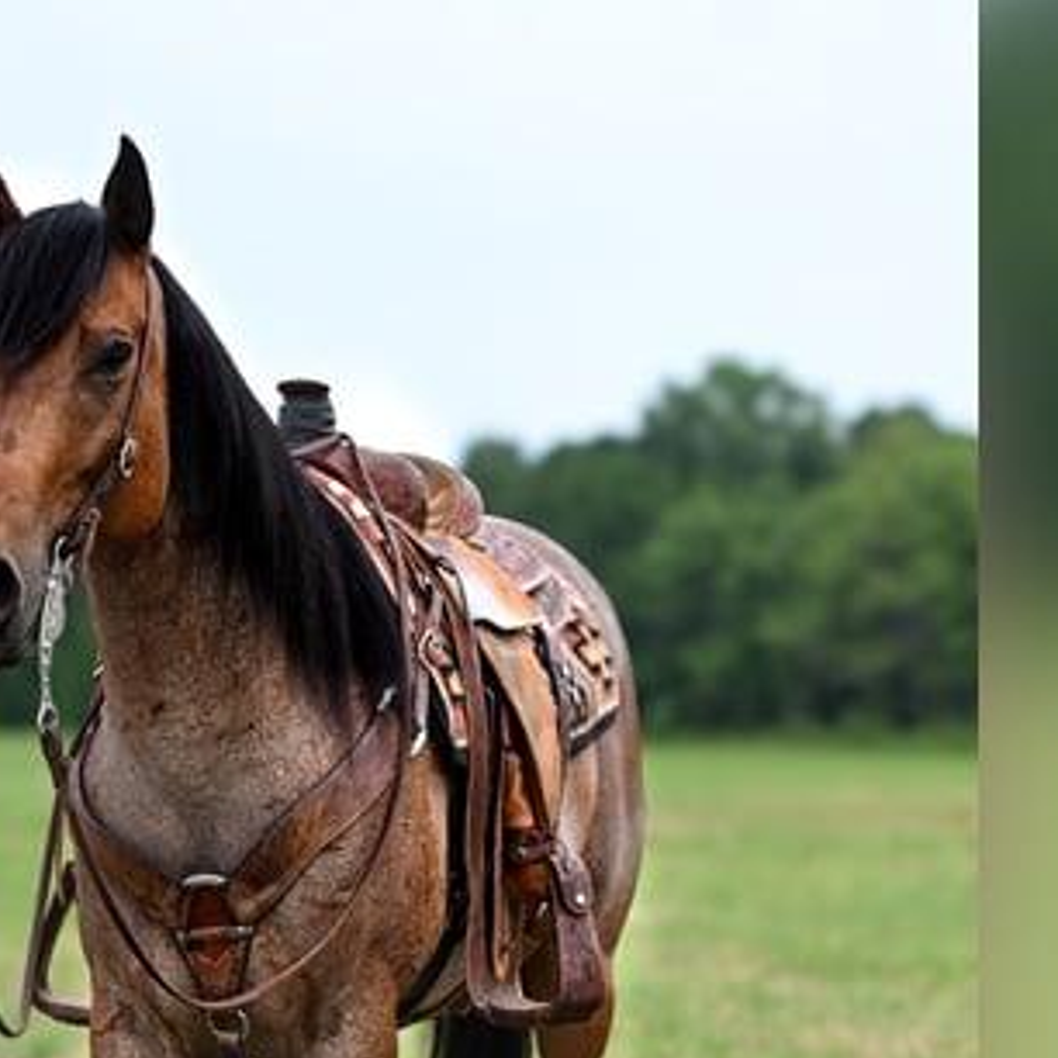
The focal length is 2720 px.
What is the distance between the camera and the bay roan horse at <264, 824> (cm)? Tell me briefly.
The bay roan horse at <264, 824> has a depth from the camera of 357.5 centimeters.
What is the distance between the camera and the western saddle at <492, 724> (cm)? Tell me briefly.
The western saddle at <492, 724> has a depth from the camera of 395.4 centimeters.
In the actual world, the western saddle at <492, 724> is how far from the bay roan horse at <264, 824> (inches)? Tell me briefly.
From the western saddle at <492, 724> to the bay roan horse at <264, 824> it is 20.5 inches.
